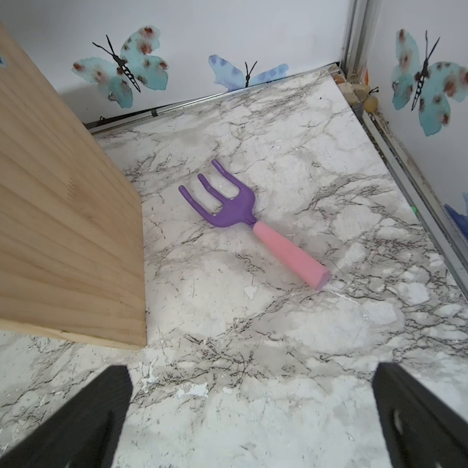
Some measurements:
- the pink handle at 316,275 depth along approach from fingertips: 168 millimeters
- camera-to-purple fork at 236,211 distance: 343 millimeters
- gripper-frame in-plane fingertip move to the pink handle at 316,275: 75 millimeters right and 75 millimeters down
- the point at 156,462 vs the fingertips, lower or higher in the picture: lower
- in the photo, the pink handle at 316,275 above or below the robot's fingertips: above
